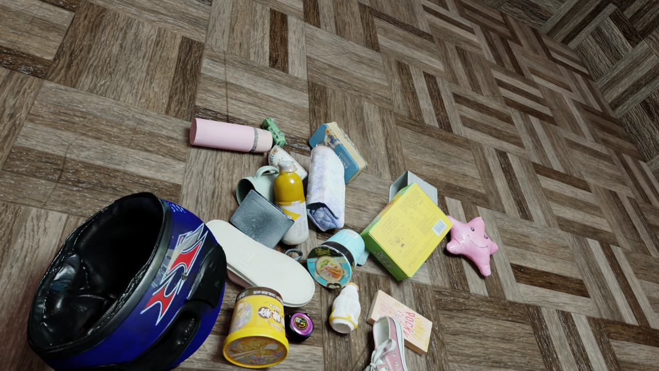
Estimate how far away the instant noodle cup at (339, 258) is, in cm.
109.7
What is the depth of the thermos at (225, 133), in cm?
118.5
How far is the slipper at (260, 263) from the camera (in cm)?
99.0
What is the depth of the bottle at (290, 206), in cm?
106.9
